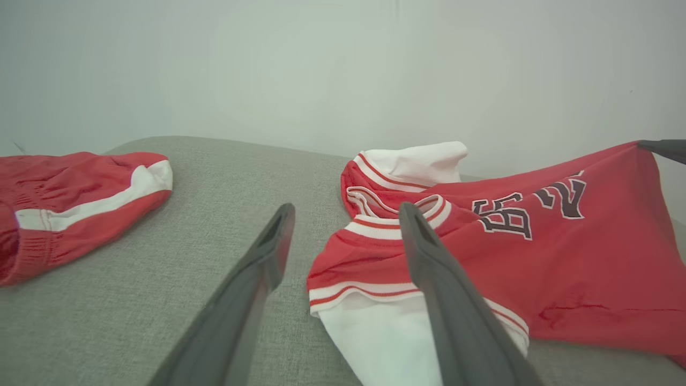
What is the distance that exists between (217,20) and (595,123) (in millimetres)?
845

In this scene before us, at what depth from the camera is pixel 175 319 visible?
174 millimetres

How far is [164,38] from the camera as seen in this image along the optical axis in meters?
0.498

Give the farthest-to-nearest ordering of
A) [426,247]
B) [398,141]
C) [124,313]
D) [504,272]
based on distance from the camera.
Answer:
[398,141] > [504,272] > [124,313] > [426,247]

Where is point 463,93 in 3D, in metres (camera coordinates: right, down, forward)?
(0.257, -0.238, 0.550)

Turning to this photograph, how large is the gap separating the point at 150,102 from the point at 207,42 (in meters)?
0.193

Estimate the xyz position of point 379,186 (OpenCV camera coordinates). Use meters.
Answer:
(0.042, -0.021, 0.302)

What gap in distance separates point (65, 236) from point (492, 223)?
0.357 m

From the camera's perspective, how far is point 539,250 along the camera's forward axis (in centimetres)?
22.6

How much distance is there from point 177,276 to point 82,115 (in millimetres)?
663

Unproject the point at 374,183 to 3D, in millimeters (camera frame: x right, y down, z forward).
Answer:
(36, -25, 301)

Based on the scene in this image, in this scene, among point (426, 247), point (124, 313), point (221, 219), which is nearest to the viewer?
point (426, 247)

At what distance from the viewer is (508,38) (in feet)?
1.628

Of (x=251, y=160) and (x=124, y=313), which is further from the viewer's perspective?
(x=251, y=160)

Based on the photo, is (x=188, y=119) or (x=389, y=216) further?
(x=188, y=119)

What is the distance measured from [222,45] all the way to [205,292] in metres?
0.513

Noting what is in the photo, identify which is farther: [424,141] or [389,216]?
[424,141]

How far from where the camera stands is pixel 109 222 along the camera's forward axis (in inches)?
8.37

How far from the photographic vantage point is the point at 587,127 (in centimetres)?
58.1

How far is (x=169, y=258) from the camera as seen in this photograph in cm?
21.1

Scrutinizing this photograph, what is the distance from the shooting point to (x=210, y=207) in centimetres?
26.9

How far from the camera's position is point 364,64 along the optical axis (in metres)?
0.524

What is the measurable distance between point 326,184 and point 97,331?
9.85 inches
